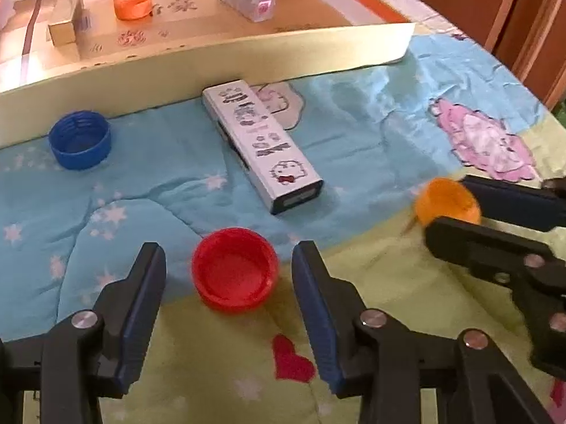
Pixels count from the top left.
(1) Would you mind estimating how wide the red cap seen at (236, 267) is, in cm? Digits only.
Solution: 3
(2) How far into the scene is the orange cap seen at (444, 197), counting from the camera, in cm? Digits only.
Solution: 14
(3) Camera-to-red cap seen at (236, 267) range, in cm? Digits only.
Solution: 13
